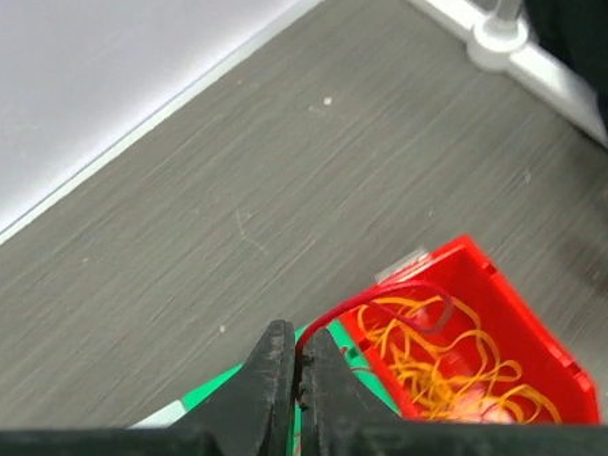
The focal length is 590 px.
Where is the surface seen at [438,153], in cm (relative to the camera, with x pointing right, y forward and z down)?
(13.0, 57.5, -7.2)

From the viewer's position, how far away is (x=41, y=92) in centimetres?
50.6

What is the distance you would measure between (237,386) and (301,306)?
40.4cm

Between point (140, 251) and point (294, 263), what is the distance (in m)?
0.142

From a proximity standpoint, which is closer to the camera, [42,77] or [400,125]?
[42,77]

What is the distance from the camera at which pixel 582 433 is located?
0.112 ft

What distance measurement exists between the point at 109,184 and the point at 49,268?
3.88 inches

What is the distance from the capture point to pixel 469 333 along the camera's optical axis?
0.465m

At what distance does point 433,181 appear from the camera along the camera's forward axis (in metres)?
0.559

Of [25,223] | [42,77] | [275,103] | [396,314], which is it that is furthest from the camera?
[275,103]

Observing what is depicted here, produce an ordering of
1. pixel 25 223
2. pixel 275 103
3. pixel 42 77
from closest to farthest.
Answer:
pixel 42 77, pixel 25 223, pixel 275 103

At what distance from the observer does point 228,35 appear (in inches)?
25.13

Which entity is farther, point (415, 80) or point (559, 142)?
point (415, 80)

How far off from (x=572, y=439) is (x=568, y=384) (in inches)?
16.13

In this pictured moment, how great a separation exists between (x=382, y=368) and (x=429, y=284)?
86 millimetres

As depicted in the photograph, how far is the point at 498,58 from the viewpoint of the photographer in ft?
1.999

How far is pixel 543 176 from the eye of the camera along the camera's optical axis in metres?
0.558

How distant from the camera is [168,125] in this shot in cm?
60.4

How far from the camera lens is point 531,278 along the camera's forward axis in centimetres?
50.7

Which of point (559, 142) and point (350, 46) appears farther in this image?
point (350, 46)

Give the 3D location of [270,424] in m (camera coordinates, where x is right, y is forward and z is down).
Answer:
(-0.005, 0.082, 0.028)

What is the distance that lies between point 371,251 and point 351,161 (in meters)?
0.099

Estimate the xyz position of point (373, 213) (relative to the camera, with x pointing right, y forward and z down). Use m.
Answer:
(0.064, 0.544, -0.013)
